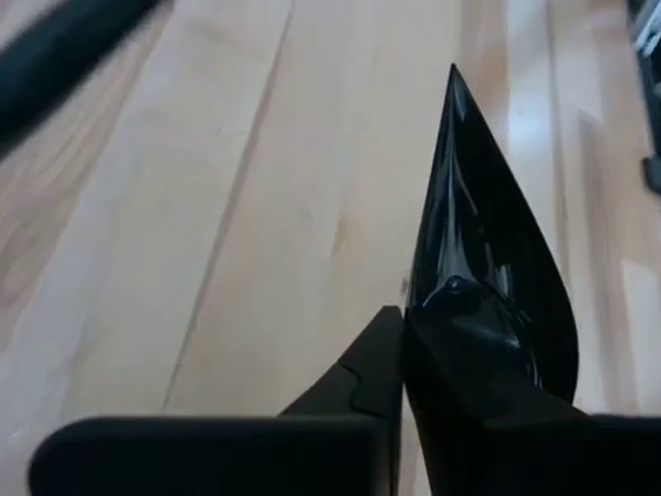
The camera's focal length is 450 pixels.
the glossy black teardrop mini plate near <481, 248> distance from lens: 102 mm.
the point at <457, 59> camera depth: 251 mm.
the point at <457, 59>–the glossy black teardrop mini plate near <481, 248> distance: 188 mm.
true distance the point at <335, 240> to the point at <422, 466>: 90 mm.
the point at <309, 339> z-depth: 160 mm.
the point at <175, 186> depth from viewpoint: 161 mm.
